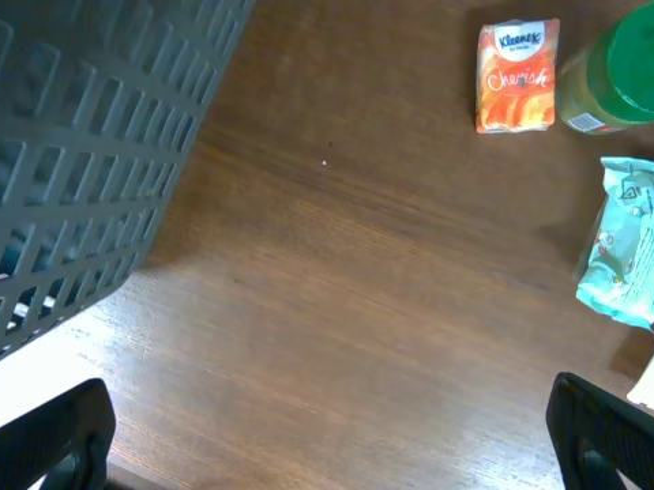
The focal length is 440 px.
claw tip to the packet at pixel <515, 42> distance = 31.4 cm.
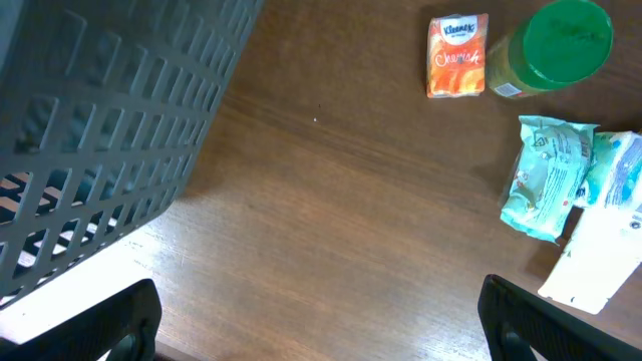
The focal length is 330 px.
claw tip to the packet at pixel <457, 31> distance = 31.4 cm.
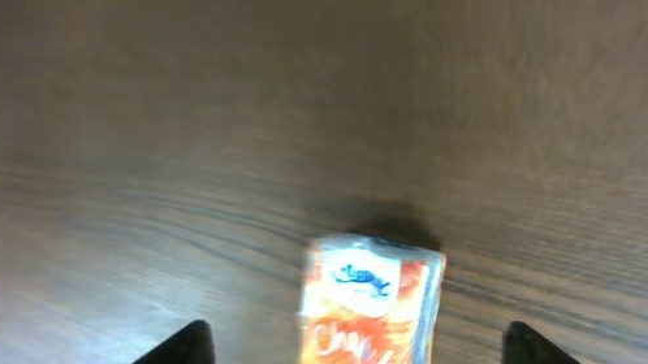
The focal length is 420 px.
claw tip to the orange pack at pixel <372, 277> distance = 6.9 cm.
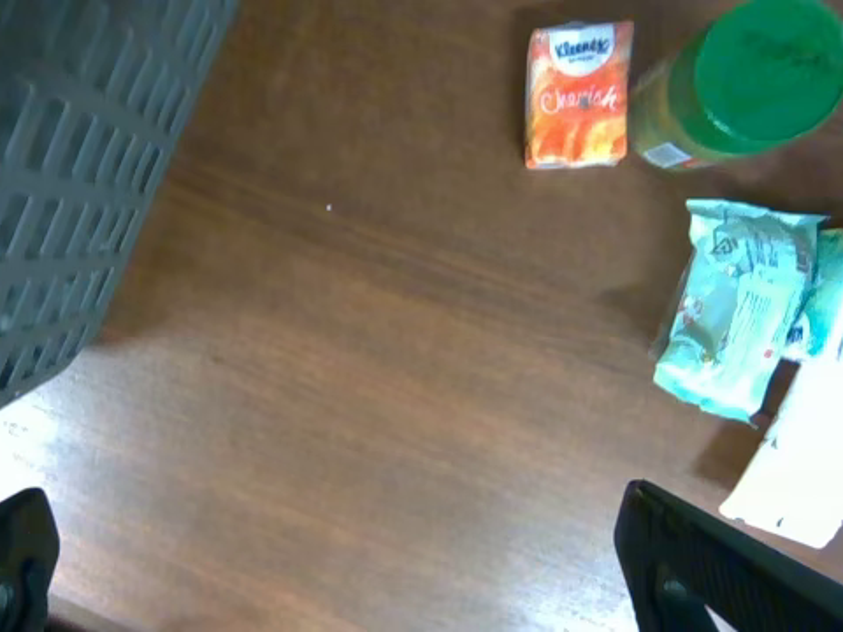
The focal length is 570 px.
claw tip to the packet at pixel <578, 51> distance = 31.4 cm.
